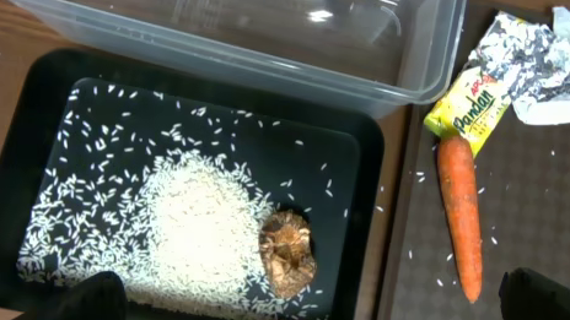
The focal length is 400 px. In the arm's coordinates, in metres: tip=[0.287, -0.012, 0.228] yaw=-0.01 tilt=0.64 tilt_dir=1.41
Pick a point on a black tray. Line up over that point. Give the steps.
Black tray: at (4, 194)
Going straight down, the gripper lands at: (281, 241)
Offset right in the image ≈ -0.201 m
Offset up in the image ≈ 0.032 m
Image right, in the arm's axes = (cos(yaw), sin(yaw)) = (cos(-0.01), sin(-0.01)) = (1.000, -0.010)
Image up, in the arm's axes = (-sin(yaw), cos(yaw)) = (0.010, 1.000)
Move = offset right × image right + offset up × image up = -0.201 × (1.000, -0.010) + 0.032 × (0.010, 1.000) = (-0.201, 0.034) m
Goal = tip + move = (0.287, -0.012) + (-0.201, 0.034) = (0.086, 0.022) m
Distance to move = √((-0.201)² + 0.034²) = 0.204 m
Lined up before moving (within 0.02 m)? 0.204 ≥ 0.02, so no
